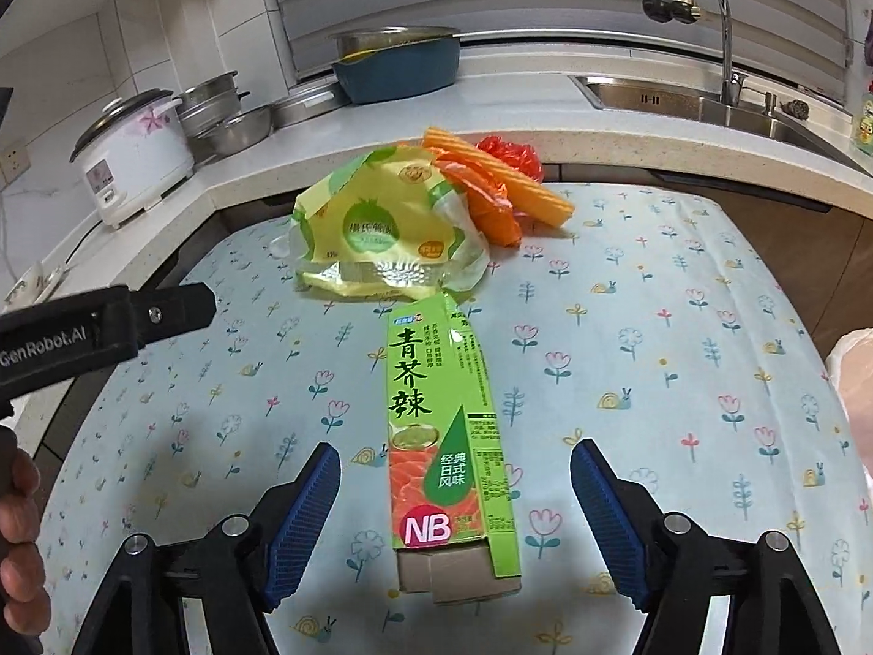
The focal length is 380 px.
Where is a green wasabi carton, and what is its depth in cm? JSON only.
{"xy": [454, 538], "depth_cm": 14.1}
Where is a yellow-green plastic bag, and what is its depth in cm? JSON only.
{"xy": [383, 226], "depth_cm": 26.7}
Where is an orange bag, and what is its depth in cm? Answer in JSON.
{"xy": [491, 212], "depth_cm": 25.8}
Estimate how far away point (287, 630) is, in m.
0.13
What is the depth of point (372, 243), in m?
0.27
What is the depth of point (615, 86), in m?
0.64
